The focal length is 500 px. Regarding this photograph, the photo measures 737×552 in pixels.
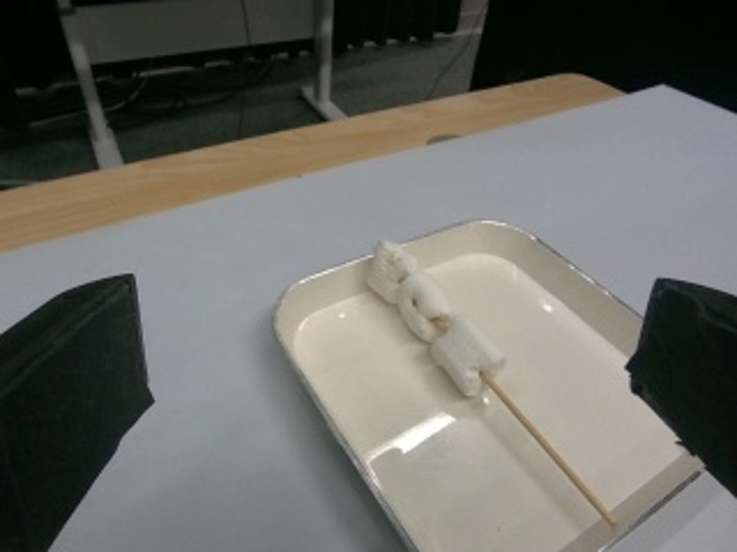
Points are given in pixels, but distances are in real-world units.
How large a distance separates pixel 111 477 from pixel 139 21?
5.120ft

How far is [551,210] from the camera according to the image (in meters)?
0.324

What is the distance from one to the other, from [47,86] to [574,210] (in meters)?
1.991

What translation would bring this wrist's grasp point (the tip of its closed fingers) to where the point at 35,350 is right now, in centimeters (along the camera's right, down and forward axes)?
(-4.4, 0.2, -5.4)

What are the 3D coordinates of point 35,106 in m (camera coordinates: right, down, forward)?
(-1.161, -0.591, 1.671)

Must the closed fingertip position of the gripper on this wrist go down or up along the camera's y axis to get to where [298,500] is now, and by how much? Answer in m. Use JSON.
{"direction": "down", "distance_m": 0.073}

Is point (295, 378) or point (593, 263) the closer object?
point (295, 378)

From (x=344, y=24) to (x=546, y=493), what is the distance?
7.238ft

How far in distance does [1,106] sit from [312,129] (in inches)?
51.80

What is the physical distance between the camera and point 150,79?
180.6cm

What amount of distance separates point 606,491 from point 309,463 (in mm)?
111

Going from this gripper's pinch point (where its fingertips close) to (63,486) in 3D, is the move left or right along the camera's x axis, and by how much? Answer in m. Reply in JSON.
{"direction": "left", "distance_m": 0.044}

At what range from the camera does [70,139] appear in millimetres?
1544

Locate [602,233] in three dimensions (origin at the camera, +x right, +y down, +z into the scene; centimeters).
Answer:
(14.1, -2.6, 31.1)

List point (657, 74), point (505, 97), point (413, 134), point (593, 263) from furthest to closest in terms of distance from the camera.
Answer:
point (657, 74)
point (505, 97)
point (413, 134)
point (593, 263)

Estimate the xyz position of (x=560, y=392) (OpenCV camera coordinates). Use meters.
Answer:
(0.083, 0.050, 0.220)

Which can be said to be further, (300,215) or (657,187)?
(657,187)

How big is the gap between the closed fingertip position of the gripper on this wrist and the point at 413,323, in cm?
11.6

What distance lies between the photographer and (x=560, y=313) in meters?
0.255

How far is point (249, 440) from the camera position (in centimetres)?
19.2

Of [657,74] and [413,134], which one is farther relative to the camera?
[657,74]

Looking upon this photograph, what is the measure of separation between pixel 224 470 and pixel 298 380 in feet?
0.157

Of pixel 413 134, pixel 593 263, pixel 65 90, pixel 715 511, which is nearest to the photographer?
pixel 715 511

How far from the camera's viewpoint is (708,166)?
384 mm

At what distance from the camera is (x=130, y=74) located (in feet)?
5.711

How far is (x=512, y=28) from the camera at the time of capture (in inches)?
46.35

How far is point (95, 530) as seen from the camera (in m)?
0.162
